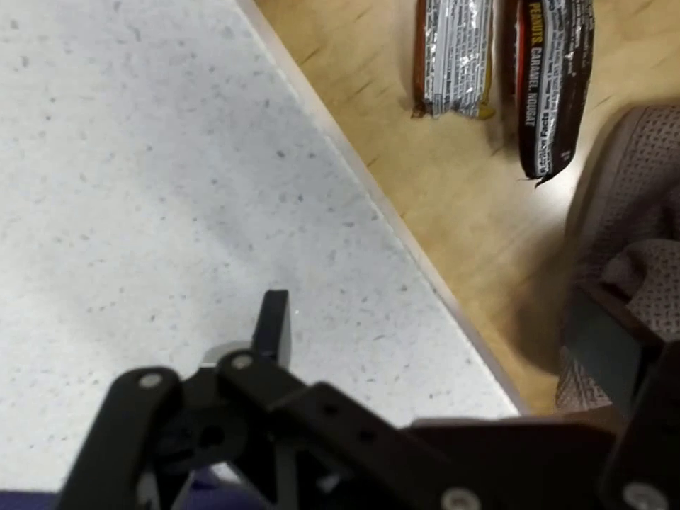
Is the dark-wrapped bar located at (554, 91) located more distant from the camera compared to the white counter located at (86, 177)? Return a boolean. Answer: true
